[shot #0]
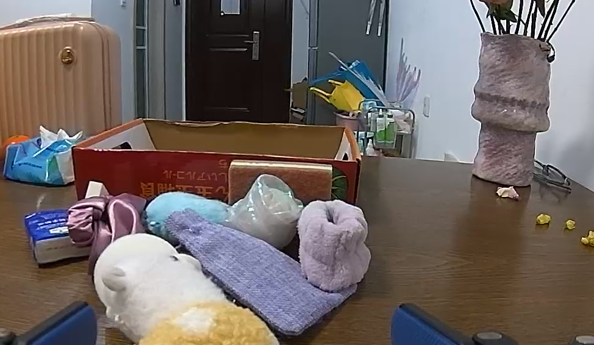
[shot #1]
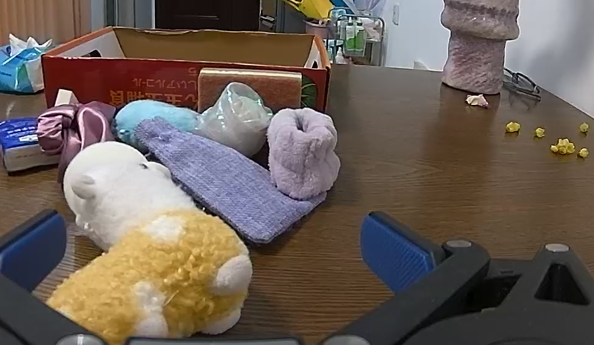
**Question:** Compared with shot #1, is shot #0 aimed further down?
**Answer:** No.

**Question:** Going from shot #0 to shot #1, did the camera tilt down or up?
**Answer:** Down.

